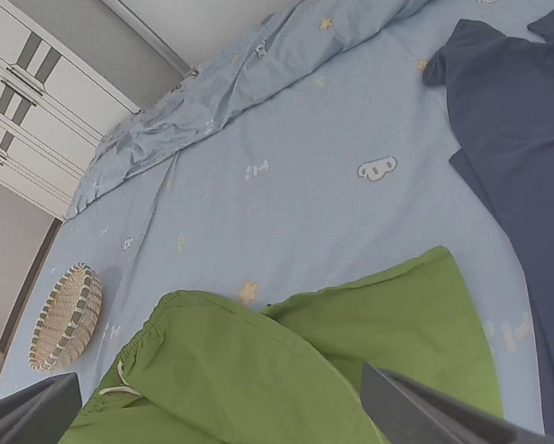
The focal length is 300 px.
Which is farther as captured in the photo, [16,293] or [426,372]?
[16,293]

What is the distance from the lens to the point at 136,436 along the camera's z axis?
27.3 cm

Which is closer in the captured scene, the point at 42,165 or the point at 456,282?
the point at 456,282

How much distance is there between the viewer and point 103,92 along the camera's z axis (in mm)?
1237

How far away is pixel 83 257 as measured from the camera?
839 millimetres

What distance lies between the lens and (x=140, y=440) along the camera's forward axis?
26.7 cm

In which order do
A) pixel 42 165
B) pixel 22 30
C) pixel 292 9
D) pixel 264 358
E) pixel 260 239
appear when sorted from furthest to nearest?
pixel 42 165 > pixel 22 30 > pixel 292 9 > pixel 260 239 > pixel 264 358

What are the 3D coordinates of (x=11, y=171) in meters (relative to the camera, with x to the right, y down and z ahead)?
(-1.906, -0.390, 1.658)

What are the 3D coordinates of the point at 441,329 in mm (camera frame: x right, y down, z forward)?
(145, 90, 246)

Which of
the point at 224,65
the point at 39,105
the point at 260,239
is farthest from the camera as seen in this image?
the point at 39,105

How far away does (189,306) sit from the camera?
0.413 m

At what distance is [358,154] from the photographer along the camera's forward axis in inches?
17.01

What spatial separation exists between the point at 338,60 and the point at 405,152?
12.77 inches

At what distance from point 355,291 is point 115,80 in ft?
4.772

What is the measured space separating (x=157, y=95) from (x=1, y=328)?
2.831 meters

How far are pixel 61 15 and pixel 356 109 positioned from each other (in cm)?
147.0

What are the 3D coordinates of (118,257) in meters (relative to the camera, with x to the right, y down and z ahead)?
(-0.393, 0.089, 0.685)

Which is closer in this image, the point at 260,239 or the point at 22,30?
the point at 260,239

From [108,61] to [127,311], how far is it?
129.2 cm

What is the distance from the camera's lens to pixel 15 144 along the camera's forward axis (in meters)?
1.458

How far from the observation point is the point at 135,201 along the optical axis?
0.805 m

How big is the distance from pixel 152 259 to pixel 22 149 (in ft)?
5.676

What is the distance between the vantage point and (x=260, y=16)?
1.417m
